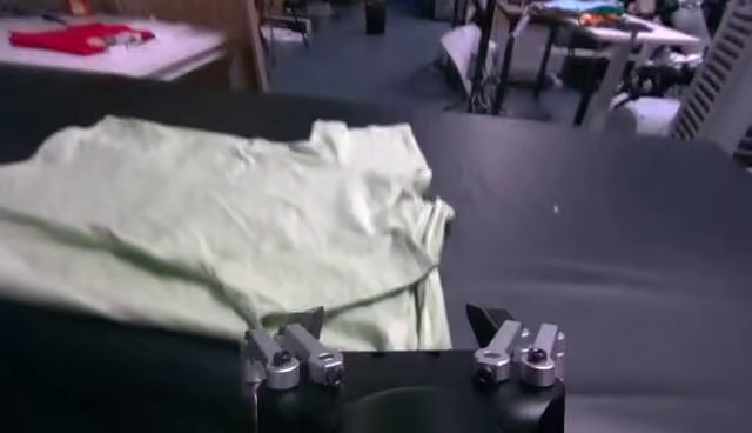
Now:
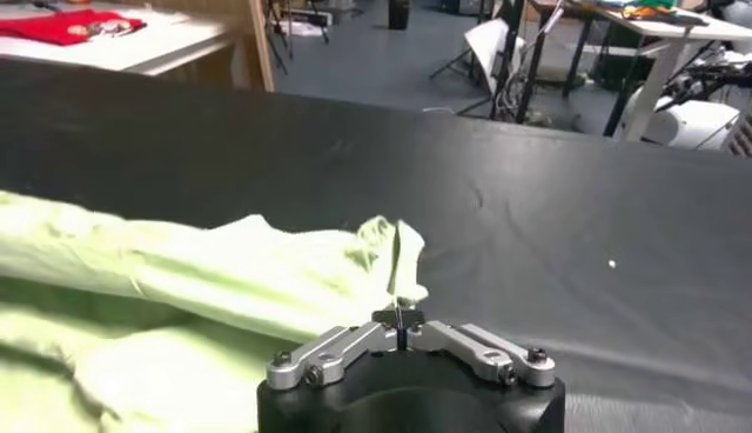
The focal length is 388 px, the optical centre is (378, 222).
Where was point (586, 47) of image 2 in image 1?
[554, 50]
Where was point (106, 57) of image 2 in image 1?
[124, 66]
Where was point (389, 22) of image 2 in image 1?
[367, 28]
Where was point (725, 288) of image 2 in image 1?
[636, 224]
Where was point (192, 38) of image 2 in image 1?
[197, 47]
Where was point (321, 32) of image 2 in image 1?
[301, 38]
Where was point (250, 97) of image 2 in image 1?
[266, 98]
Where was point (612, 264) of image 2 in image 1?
[559, 211]
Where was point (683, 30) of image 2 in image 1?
[630, 35]
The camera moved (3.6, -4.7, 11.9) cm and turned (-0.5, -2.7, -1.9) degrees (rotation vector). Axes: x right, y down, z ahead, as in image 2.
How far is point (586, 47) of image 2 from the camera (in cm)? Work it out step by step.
Match in image 1: (554, 50)
Lens distortion: small
With the camera's turn undone = (554, 50) rotated by (0.5, 2.7, 1.9) degrees = (583, 48)
Disparity in x = 583 − 586 = -3 px, too small to triangulate
Depth by eye ≈ 354.3 cm
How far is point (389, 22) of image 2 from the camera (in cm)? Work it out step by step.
Match in image 1: (367, 28)
Lens distortion: small
With the camera's turn undone = (367, 28) rotated by (0.5, 2.7, 1.9) degrees = (392, 24)
Disparity in x = 392 − 389 = 3 px, too small to triangulate
Depth by eye ≈ 478.2 cm
